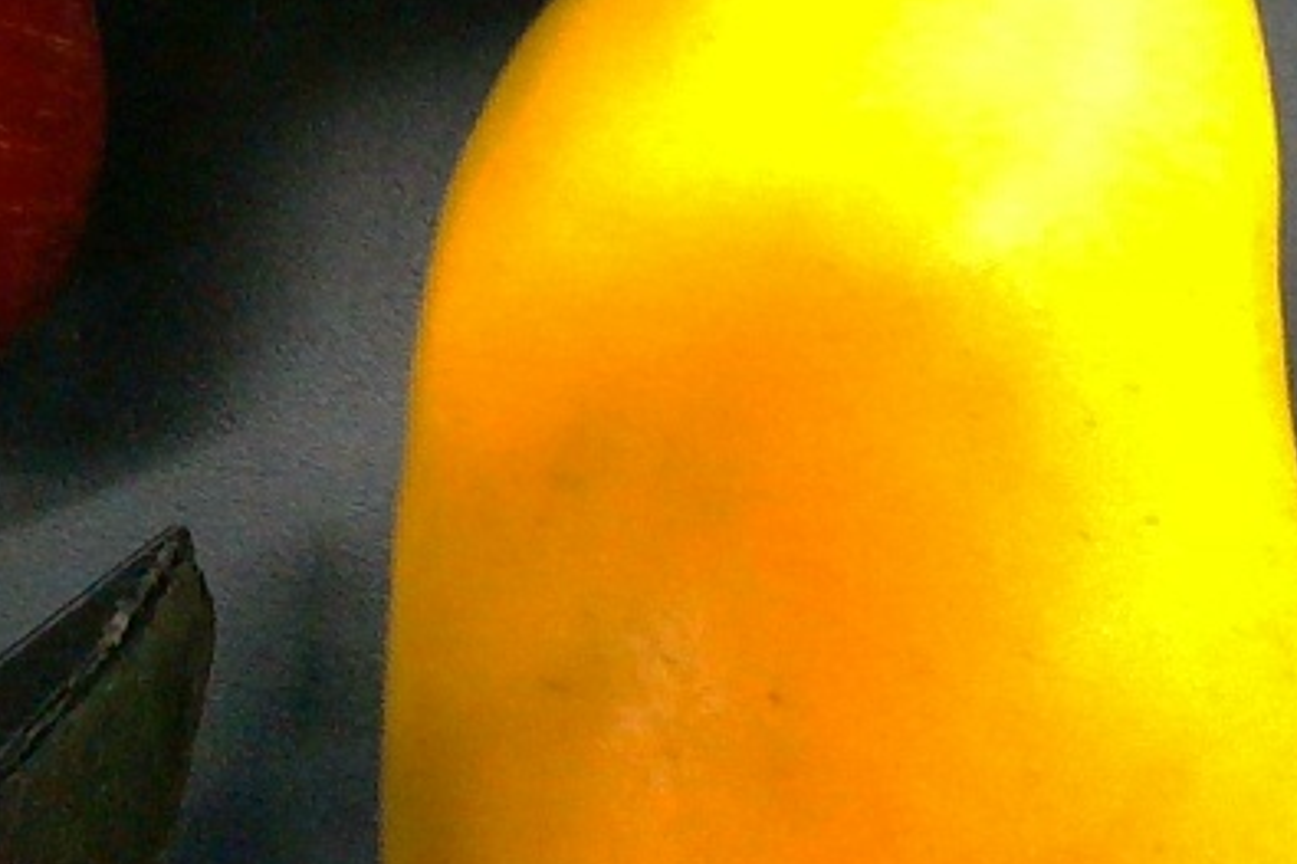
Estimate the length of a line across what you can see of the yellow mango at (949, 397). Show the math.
Real size ≈ 5.4 cm
Edges: (412, 397), (1288, 397)
Size in the image = 1288 - 412 = 876 px
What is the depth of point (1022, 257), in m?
0.07
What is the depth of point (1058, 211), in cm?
7.2
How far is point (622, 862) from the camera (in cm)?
7.0
